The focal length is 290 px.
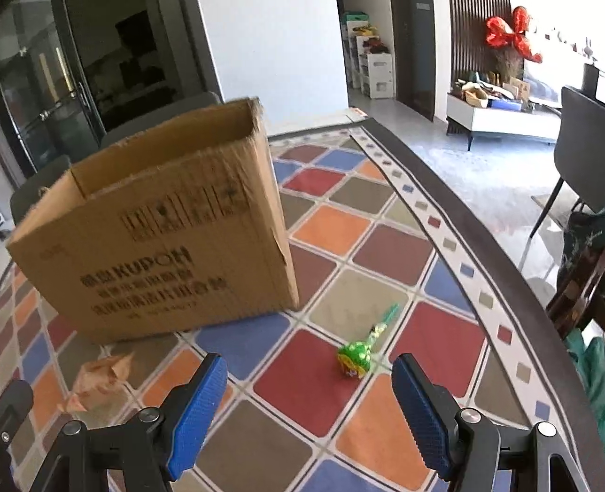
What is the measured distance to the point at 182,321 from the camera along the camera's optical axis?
0.744 feet

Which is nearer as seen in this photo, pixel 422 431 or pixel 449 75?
pixel 422 431

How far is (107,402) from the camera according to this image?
0.630 feet

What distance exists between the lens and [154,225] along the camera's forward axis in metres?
0.160

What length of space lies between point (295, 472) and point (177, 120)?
311 millimetres

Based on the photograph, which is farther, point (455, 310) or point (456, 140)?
point (456, 140)

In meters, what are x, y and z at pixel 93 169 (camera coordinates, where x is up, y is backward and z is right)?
(0.092, -0.253, -0.231)

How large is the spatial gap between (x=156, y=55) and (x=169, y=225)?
3582 mm

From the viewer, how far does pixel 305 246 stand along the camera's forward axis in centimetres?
29.7

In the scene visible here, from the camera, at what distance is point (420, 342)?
0.654ft

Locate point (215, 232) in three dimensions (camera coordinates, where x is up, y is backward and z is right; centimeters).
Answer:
(0.9, -17.2, -5.3)

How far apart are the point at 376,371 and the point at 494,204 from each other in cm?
166.7

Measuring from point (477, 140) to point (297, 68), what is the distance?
176.8 cm

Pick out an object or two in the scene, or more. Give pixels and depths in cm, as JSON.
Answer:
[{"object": "lollipop", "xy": [355, 356], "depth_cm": 17.8}, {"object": "snack packet", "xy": [94, 380], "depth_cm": 16.7}]

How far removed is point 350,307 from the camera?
0.769 ft

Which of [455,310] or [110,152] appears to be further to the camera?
[110,152]

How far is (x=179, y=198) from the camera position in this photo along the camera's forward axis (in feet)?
0.498

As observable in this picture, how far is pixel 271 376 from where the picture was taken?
200mm
